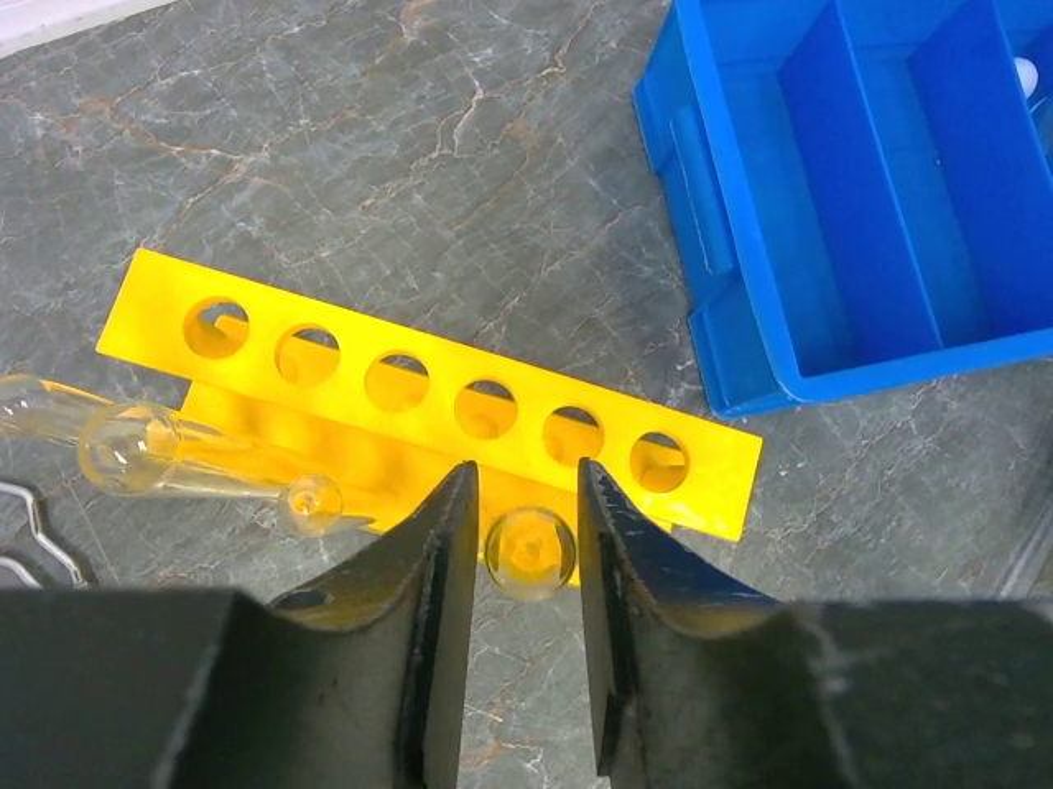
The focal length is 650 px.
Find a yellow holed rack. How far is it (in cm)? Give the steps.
Location: (382, 401)
Endpoints: (99, 339), (740, 534)
Size in pixels = sqrt((740 - 99)^2 + (534 - 339)^2) = 670 px
Real size: about 22.8 cm
Depth = focal length * real size / size in pixels = 650 * 22.8 / 670 = 22.1 cm
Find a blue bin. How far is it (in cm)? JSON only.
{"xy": [846, 155], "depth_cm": 31.6}
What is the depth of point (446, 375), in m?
0.224
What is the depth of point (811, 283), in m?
0.342
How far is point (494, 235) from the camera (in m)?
0.330
